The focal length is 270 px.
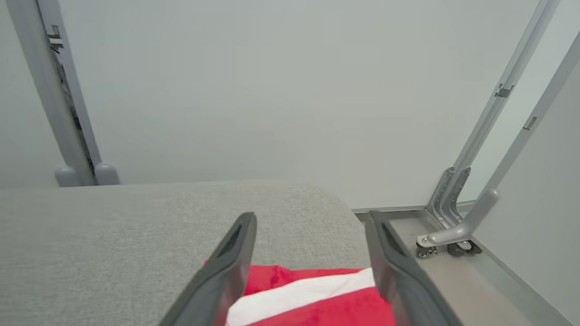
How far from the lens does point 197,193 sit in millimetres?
391

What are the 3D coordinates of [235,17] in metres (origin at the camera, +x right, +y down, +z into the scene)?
(-0.100, -0.266, 0.540)

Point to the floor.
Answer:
(478,307)

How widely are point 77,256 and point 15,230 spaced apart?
0.288 ft

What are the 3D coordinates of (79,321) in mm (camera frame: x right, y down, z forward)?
(-167, 125, 206)

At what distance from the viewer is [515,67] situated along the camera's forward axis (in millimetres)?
571

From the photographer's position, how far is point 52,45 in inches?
19.57

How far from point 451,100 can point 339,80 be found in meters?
0.270

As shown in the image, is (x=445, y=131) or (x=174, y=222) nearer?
(x=174, y=222)

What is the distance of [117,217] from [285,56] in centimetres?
42.5

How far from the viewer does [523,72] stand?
570 millimetres

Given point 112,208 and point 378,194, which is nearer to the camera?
point 112,208

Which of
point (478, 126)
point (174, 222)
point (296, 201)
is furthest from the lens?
point (478, 126)

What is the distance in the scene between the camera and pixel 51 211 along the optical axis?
0.322m

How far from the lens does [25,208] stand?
324 mm

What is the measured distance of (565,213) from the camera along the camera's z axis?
406 millimetres

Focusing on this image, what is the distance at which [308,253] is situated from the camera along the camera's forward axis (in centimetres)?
29.5

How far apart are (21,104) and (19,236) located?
0.361 meters
